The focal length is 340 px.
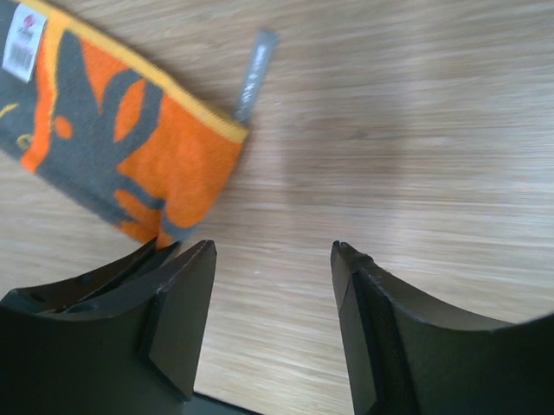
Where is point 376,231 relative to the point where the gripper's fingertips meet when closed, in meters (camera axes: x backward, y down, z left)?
(-0.053, -0.004, -0.061)

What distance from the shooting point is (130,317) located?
0.066 metres

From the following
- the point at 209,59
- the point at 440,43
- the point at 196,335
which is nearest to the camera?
the point at 196,335

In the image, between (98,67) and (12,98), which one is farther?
(12,98)

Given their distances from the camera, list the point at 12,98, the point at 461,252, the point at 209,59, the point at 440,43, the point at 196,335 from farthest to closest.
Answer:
the point at 12,98 > the point at 209,59 > the point at 461,252 > the point at 440,43 > the point at 196,335

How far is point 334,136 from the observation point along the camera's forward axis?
194mm

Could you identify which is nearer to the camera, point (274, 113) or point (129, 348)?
point (129, 348)

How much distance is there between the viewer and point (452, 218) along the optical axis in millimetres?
183

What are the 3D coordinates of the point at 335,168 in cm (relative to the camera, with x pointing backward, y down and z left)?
(-20.0, -2.3, -3.4)

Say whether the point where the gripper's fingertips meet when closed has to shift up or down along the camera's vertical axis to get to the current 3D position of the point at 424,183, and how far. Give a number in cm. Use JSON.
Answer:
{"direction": "up", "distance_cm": 3.1}

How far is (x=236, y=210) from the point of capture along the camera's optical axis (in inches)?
9.40

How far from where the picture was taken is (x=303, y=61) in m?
0.187

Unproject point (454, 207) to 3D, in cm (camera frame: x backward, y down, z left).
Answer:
(-18.1, 0.0, -9.4)

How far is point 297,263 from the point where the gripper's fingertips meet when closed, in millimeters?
88

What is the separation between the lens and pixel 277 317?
257mm

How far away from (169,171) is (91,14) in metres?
0.122

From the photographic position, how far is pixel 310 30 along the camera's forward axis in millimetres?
180

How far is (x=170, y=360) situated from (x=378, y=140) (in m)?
0.148

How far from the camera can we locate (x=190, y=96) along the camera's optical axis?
0.671ft

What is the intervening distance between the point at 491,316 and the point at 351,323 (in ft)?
0.414

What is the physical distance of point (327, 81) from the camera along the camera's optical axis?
18.5 cm

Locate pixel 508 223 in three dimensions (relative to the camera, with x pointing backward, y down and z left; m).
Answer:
(-0.173, 0.008, -0.118)

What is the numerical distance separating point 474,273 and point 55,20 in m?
0.317

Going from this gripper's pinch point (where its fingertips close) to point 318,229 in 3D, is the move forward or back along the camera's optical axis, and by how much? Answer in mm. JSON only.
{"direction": "forward", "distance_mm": 68}

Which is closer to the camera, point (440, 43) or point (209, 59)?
point (440, 43)

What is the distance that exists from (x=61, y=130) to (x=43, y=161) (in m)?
0.038

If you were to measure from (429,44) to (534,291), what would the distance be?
0.140 meters
